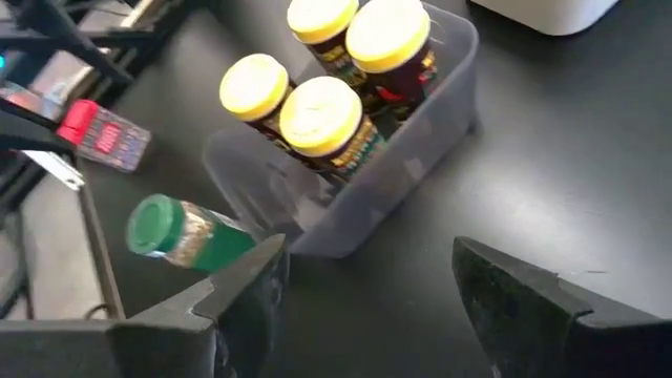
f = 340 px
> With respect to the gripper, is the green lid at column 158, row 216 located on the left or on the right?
Left.
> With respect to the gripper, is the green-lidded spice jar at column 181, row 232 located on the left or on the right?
Left.
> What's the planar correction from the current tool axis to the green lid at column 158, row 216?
Left: 14.1 cm, down: 4.7 cm.
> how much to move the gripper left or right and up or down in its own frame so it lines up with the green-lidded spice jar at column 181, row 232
Left: 12.5 cm, down: 5.8 cm.
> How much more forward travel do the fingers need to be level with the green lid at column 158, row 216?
12.3 cm.
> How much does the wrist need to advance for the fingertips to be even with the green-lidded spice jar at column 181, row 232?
12.0 cm.
